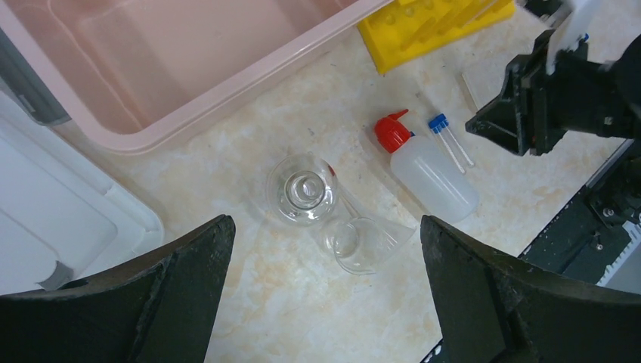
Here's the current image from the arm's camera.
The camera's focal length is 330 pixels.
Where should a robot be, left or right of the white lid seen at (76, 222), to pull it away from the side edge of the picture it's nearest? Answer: right
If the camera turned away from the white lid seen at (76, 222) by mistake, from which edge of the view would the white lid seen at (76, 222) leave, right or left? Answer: left
